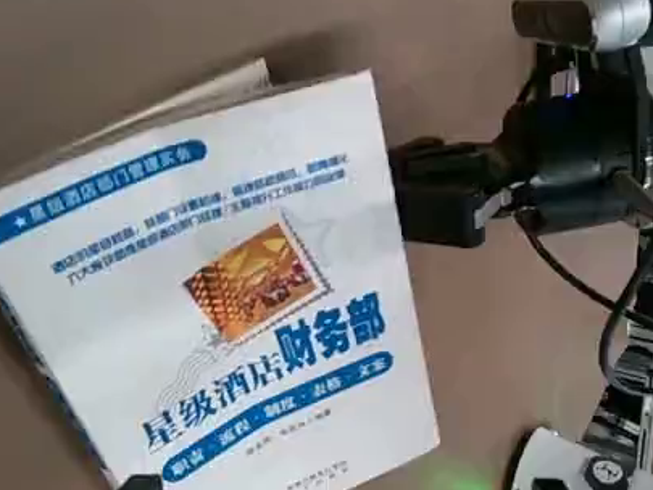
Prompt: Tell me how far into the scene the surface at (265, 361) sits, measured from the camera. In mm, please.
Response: 316 mm

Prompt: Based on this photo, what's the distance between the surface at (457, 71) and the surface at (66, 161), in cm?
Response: 36.2 cm

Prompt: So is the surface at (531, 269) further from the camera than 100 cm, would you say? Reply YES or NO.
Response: NO

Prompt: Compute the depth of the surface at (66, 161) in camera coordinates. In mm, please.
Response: 244 mm

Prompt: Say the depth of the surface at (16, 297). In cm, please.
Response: 24.2 cm

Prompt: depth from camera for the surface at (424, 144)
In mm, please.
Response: 396 mm

